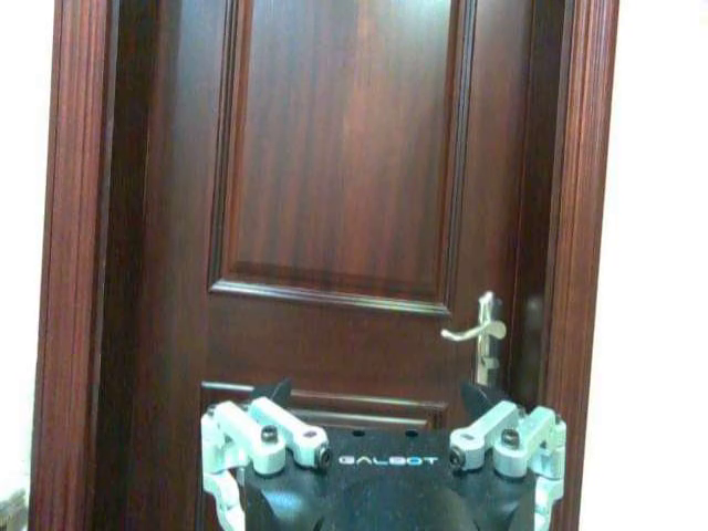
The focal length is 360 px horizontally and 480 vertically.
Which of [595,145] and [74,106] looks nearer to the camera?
[74,106]

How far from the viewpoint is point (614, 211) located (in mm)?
604

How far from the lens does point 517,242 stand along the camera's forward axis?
0.67m

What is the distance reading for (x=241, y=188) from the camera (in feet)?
2.12

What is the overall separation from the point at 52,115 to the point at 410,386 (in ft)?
2.13

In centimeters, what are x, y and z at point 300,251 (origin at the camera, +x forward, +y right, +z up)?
(65.5, -10.7, 1.6)

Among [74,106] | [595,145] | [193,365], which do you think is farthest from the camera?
[193,365]

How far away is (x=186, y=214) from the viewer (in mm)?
636

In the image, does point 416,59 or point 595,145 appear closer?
point 595,145

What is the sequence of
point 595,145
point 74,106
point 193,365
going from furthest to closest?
1. point 193,365
2. point 595,145
3. point 74,106

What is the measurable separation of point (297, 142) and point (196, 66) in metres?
0.20

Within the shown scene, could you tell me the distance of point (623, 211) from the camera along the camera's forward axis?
605 mm

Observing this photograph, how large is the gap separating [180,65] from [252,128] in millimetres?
145

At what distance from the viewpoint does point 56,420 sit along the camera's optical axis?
0.52 m

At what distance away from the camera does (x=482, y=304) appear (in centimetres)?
67.3

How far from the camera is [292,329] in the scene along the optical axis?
2.130ft

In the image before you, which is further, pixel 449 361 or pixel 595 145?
pixel 449 361

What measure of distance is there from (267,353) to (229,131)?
304 millimetres

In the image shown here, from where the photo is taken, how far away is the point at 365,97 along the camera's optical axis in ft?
2.18

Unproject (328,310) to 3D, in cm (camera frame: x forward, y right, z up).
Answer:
(65.4, -5.7, -6.3)

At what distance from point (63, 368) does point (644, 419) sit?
0.92 metres

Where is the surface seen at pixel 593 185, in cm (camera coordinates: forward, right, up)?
(57.3, 37.2, 9.2)

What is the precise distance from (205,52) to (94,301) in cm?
35.9
